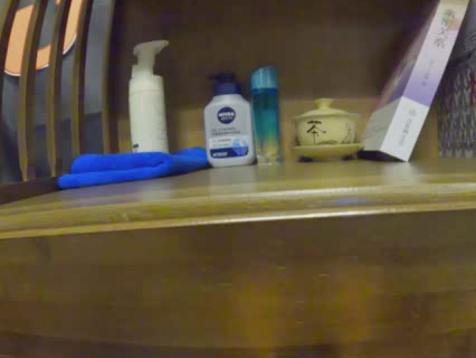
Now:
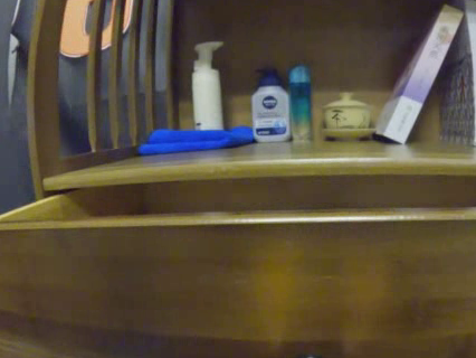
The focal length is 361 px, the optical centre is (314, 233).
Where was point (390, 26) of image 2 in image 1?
[373, 20]
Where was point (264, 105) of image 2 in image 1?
[219, 119]
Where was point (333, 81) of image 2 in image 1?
[306, 86]
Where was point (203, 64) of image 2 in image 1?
[143, 69]
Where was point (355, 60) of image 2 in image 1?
[333, 62]
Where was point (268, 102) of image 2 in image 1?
[225, 115]
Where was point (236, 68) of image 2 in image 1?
[185, 75]
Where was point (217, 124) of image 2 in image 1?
[160, 145]
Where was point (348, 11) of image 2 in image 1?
[320, 6]
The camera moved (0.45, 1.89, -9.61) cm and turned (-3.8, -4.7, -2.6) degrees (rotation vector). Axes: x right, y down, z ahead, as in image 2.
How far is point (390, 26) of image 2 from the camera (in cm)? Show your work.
In image 1: (373, 20)
Lens distortion: too large to triangulate
Depth: about 51.5 cm
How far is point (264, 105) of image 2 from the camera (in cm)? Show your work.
In image 1: (219, 119)
Lens distortion: too large to triangulate
Depth: about 54.7 cm
